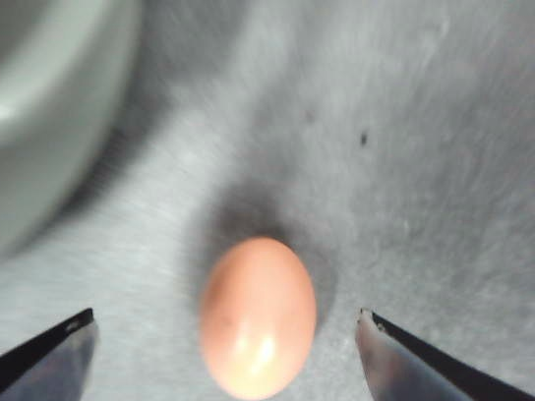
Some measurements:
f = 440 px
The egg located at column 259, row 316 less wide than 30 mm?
nope
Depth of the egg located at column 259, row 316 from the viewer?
15.5 cm
